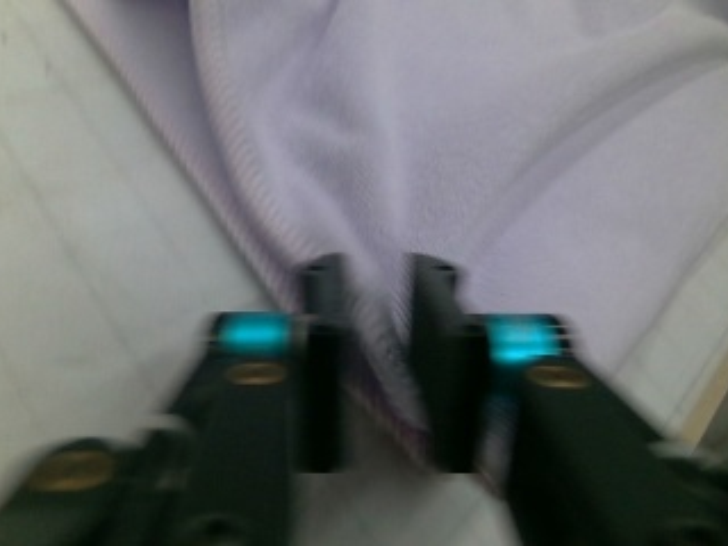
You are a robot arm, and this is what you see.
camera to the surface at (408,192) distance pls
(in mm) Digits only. 138
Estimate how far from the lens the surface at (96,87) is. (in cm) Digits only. 13
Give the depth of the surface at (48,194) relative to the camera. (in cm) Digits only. 11
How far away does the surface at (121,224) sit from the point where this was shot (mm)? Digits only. 112
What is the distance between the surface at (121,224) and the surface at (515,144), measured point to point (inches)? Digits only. 5
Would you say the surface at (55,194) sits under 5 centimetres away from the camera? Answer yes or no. no
